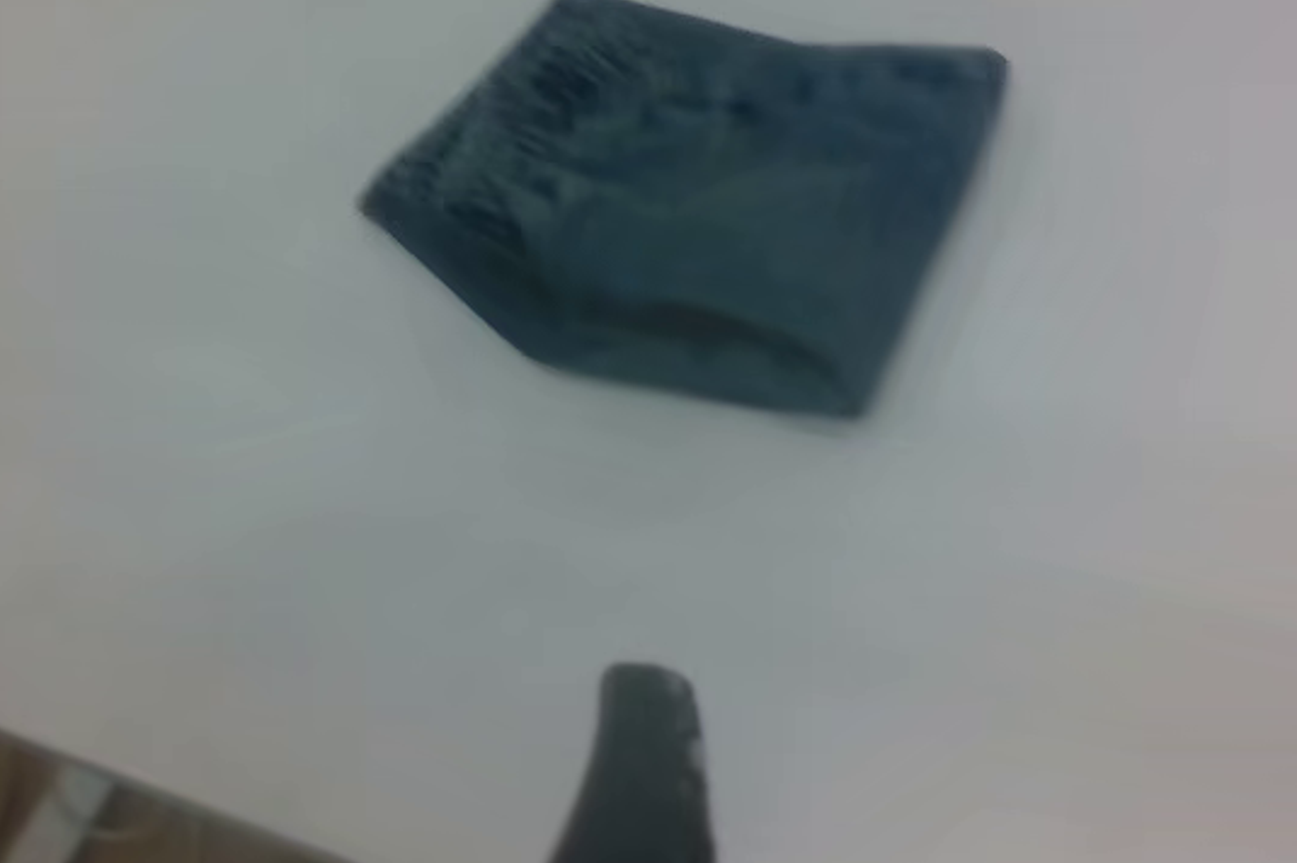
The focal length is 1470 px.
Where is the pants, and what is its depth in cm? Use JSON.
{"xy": [704, 238], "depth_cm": 63.1}
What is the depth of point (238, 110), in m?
0.832
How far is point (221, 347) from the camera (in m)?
0.728
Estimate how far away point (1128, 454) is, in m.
0.588
